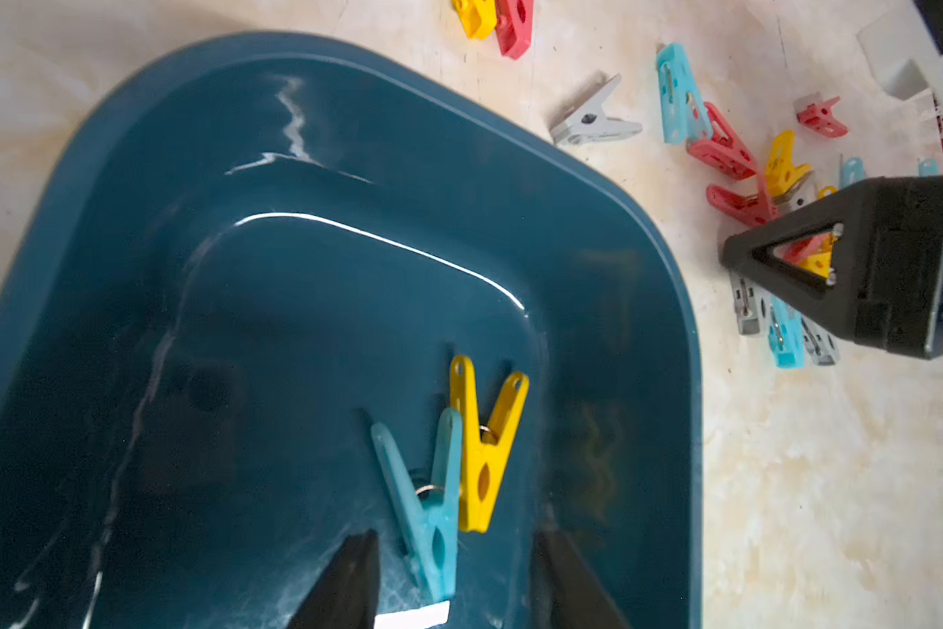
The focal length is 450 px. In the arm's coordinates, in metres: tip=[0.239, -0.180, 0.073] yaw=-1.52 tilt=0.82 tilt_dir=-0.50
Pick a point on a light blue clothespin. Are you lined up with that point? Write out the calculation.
Light blue clothespin: at (424, 511)
Where the gripper would land, going straight down: (361, 503)
Error right in the picture: about 0.017 m
Error up in the picture: about -0.002 m
Picture right, in the arm's axes = (cos(yaw), sin(yaw)) = (cos(-1.52), sin(-1.52)) = (0.051, -0.999)
Picture up, in the arm's axes = (-sin(yaw), cos(yaw)) = (0.999, 0.051)
Move = error right * picture right + error up * picture up = 0.017 * (0.051, -0.999) + (-0.002) * (0.999, 0.051) = (-0.001, -0.017) m
Target = tip + move = (0.239, -0.180) + (-0.001, -0.017) = (0.238, -0.197) m
Length of the move = sqrt((-0.001)^2 + (-0.017)^2) = 0.017 m
Lined up (within 0.02 m)? 0.017 < 0.02, so yes
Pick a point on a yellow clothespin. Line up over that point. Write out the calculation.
Yellow clothespin: at (488, 447)
Where the gripper would land, going straight down: (361, 503)
Error right in the picture: about 0.042 m
Error up in the picture: about 0.016 m
Picture right, in the arm's axes = (cos(yaw), sin(yaw)) = (cos(-1.52), sin(-1.52)) = (0.051, -0.999)
Picture up, in the arm's axes = (-sin(yaw), cos(yaw)) = (0.999, 0.051)
Move = error right * picture right + error up * picture up = 0.042 * (0.051, -0.999) + 0.016 * (0.999, 0.051) = (0.018, -0.041) m
Target = tip + move = (0.239, -0.180) + (0.018, -0.041) = (0.257, -0.221) m
Length of the move = sqrt(0.018^2 + (-0.041)^2) = 0.045 m
Already lined up (within 0.02 m)? 0.045 >= 0.02, so no
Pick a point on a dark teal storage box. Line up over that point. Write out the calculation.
Dark teal storage box: at (220, 114)
Where the gripper would land, going straight down: (361, 503)
Error right in the picture: about -0.051 m
Error up in the picture: about 0.087 m
Picture right, in the arm's axes = (cos(yaw), sin(yaw)) = (cos(-1.52), sin(-1.52)) = (0.051, -0.999)
Picture up, in the arm's axes = (-sin(yaw), cos(yaw)) = (0.999, 0.051)
Move = error right * picture right + error up * picture up = -0.051 * (0.051, -0.999) + 0.087 * (0.999, 0.051) = (0.084, 0.055) m
Target = tip + move = (0.239, -0.180) + (0.084, 0.055) = (0.323, -0.125) m
Length of the move = sqrt(0.084^2 + 0.055^2) = 0.100 m
Already lined up (within 0.02 m)? 0.100 >= 0.02, so no
